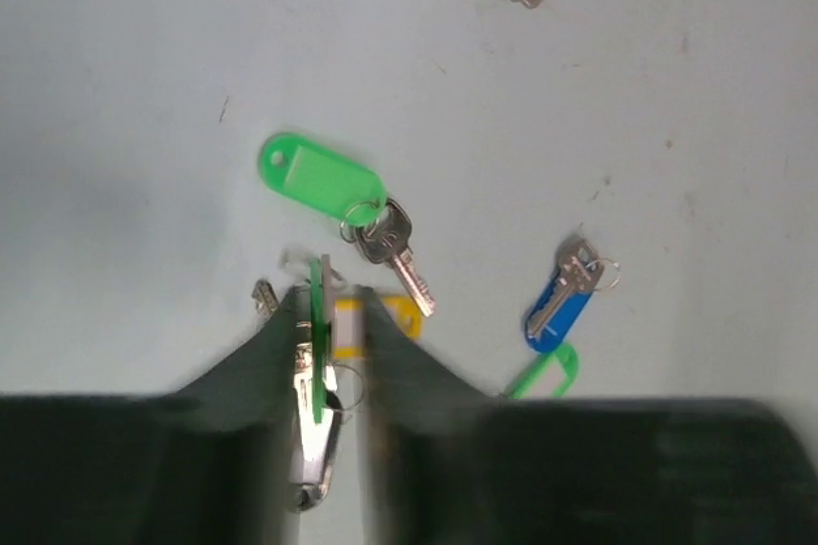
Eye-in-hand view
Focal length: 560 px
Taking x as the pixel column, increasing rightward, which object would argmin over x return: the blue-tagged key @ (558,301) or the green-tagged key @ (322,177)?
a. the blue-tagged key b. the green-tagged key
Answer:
b
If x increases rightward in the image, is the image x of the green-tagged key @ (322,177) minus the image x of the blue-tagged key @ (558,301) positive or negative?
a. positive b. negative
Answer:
b
